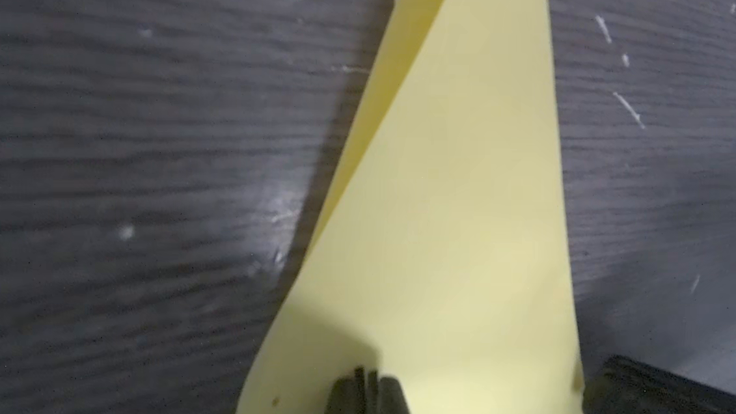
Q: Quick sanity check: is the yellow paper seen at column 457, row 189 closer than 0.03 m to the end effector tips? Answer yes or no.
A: No.
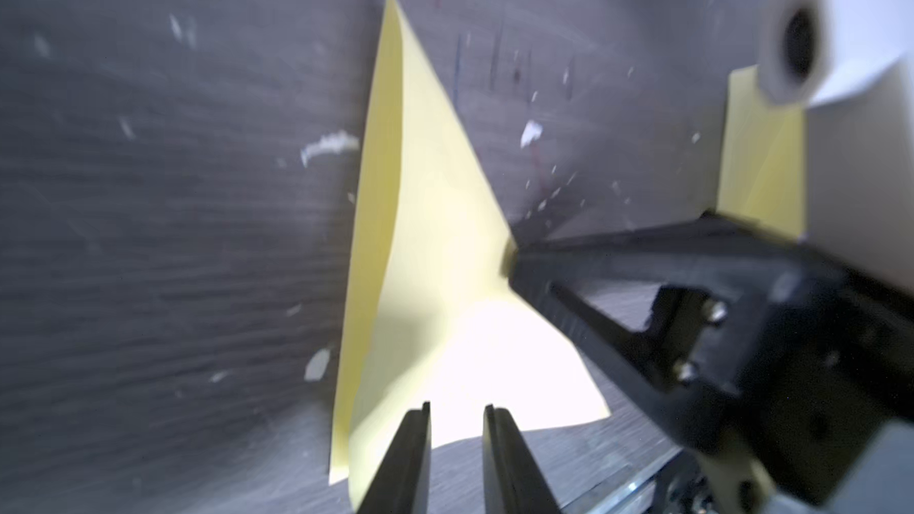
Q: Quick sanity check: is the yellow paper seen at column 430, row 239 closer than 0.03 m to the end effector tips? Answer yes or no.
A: No.
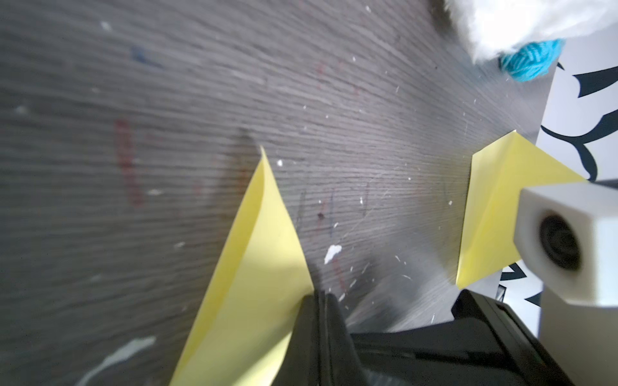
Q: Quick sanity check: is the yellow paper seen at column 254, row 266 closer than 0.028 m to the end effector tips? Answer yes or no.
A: No.
